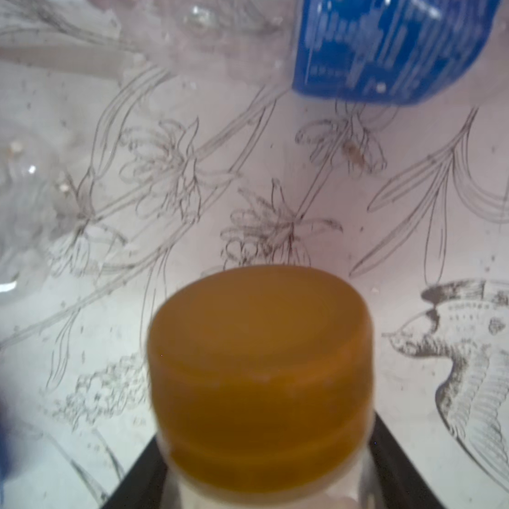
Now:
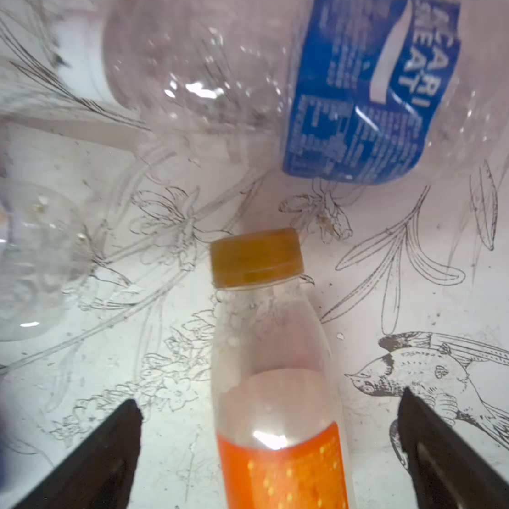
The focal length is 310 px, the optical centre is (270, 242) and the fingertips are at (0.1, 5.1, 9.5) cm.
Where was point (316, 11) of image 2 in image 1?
out of view
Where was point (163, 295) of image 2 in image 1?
[165, 253]
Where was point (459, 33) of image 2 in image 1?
out of view
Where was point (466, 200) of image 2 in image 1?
out of view
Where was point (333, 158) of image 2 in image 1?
[363, 54]
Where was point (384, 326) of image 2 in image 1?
[427, 275]
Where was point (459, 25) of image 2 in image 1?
out of view
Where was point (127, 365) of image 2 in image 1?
[131, 335]
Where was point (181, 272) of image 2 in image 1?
[184, 225]
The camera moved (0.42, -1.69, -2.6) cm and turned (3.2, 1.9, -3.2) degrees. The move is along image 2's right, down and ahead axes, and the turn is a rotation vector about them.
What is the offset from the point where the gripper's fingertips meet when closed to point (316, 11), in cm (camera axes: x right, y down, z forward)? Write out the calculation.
In image 1: out of view, so can't triangulate
Depth by eye ≈ 9.7 cm
Right of the camera ≈ 1.4 cm
Down from the camera ≈ -6.7 cm
Offset = (right, down, depth) - fingertips = (1.4, -6.7, 9.7) - (0.1, 5.1, 9.5) = (1.3, -11.8, 0.2) cm
Is that point where the fingertips would close? no
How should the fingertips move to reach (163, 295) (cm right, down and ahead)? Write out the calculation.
In image 1: (165, 253)
Lens distortion: small, but non-square pixels can throw off triangulation
Depth by eye ≈ 16.8 cm
Right of the camera ≈ -5.8 cm
Down from the camera ≈ 2.7 cm
Offset = (right, down, depth) - fingertips = (-5.8, 2.7, 16.8) - (0.1, 5.1, 9.5) = (-5.9, -2.4, 7.3) cm
Is that point where the fingertips would close? no
